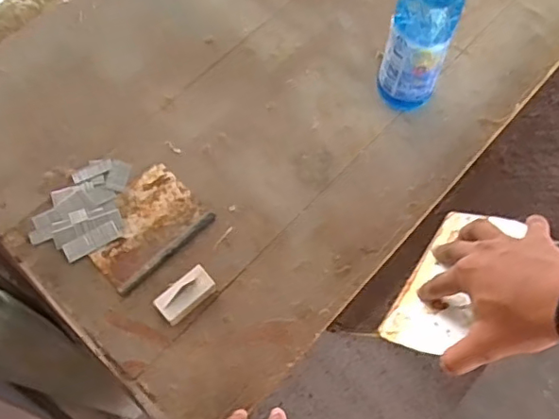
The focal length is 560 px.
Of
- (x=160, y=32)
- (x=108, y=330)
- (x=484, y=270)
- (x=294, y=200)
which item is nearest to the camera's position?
(x=484, y=270)

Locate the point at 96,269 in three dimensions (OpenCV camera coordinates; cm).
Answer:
(-18.0, 5.9, 55.2)

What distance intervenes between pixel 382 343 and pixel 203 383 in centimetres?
16.7

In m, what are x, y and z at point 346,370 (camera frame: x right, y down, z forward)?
(0.060, 0.145, 0.504)

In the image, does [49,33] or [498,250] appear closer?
[498,250]

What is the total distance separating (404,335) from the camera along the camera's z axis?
49.8 cm

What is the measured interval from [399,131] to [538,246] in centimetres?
23.2

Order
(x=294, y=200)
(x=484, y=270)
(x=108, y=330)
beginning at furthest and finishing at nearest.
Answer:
(x=294, y=200) → (x=108, y=330) → (x=484, y=270)

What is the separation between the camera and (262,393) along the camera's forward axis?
0.502 m

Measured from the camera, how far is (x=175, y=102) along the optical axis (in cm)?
63.3

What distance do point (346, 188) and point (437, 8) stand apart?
0.639ft

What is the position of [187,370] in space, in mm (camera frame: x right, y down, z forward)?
(-85, 148, 516)

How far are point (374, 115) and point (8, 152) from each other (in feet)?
1.328

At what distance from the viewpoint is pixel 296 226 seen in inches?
22.70

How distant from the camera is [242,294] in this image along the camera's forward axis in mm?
546

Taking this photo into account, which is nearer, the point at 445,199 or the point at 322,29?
the point at 445,199

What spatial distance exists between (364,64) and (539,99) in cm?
19.8

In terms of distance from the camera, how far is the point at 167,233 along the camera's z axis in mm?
566

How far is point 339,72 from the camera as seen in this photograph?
657 millimetres

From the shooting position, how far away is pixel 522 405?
1.247m

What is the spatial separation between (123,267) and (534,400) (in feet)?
3.508

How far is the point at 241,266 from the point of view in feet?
1.836
